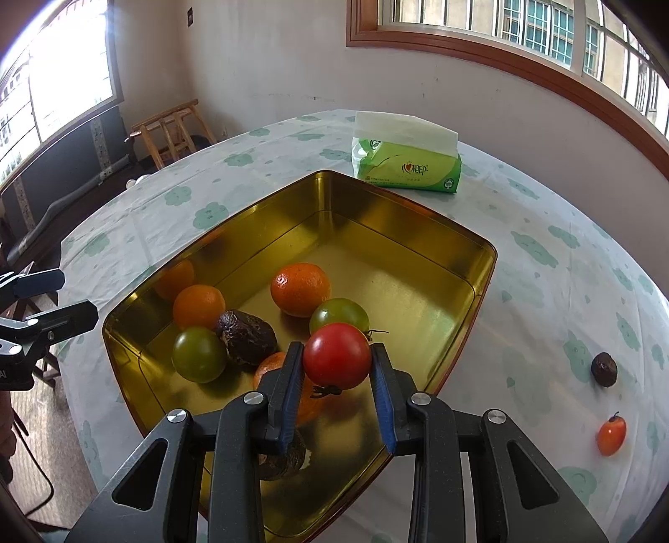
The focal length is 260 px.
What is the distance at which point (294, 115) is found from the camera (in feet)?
3.557

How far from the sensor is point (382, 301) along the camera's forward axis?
195mm

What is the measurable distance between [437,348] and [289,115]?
1.338 meters

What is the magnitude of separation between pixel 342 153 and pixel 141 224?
32.4 centimetres

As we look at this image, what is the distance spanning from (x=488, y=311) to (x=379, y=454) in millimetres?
142

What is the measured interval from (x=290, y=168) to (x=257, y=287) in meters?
0.219

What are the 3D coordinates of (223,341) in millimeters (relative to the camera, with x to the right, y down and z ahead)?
(-66, 35, 141)

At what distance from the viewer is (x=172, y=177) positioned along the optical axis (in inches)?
14.16

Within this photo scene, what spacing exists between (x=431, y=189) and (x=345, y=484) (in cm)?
32.2

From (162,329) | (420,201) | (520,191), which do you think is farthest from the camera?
(520,191)

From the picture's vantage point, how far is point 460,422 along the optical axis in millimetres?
68

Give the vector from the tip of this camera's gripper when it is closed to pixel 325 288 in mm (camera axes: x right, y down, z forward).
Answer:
(-7, -33, 41)

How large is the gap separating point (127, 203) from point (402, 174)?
43.7cm

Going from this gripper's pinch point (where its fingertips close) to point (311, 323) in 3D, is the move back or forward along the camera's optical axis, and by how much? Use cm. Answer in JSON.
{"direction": "forward", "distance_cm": 2.6}

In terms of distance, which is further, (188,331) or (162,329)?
(162,329)

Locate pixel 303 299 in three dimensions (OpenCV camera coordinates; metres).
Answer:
(-0.020, 0.011, 0.163)

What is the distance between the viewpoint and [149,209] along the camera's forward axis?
0.296 metres

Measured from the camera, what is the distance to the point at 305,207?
0.797 ft

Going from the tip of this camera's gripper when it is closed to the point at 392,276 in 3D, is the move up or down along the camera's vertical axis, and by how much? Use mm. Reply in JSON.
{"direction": "up", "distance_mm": 42}

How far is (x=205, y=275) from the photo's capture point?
18.8 cm

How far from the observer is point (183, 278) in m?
0.169

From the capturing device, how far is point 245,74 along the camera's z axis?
113.2cm

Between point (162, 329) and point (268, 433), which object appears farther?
point (162, 329)

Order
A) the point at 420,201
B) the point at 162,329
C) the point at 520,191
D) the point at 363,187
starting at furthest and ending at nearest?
1. the point at 520,191
2. the point at 420,201
3. the point at 363,187
4. the point at 162,329

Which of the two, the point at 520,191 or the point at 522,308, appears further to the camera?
the point at 520,191

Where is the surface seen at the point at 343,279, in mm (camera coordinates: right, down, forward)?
(7, -3, 209)

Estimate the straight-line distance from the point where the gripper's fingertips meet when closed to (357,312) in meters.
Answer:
0.030
